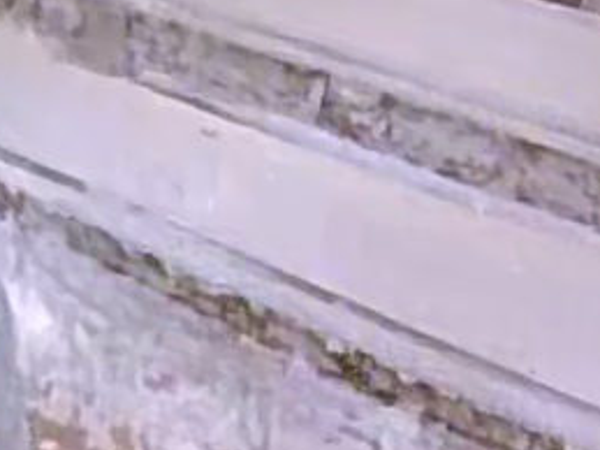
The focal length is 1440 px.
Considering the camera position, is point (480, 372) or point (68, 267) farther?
point (68, 267)

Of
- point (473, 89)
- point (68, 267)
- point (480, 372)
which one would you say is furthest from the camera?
point (473, 89)

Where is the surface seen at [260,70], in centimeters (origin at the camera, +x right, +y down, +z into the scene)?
(-2.4, -9.4, 87.8)

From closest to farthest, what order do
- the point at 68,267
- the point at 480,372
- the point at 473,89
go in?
the point at 480,372 → the point at 68,267 → the point at 473,89

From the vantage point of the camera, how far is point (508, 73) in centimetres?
81.1

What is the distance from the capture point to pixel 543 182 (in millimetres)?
786

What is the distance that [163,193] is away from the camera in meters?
0.72

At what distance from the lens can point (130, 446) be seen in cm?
63.0

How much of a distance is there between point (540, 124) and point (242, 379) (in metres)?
0.24

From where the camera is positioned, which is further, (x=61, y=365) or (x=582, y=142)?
(x=582, y=142)

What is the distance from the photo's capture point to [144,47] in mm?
914

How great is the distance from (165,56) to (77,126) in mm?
148

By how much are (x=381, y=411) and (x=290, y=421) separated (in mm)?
40

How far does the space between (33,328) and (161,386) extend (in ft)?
0.24

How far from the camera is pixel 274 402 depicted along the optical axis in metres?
0.65

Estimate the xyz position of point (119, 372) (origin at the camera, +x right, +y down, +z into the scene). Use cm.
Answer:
(-8.4, 6.9, 66.9)

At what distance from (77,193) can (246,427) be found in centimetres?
16.7

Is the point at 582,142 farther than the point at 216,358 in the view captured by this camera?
Yes

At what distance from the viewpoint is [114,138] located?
76.3 cm

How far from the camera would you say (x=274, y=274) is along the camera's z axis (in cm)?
66.9

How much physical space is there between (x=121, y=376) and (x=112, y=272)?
0.08m

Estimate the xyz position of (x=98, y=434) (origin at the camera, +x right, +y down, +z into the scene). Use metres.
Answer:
(-0.090, 0.093, 0.638)

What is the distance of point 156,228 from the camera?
70.5 centimetres
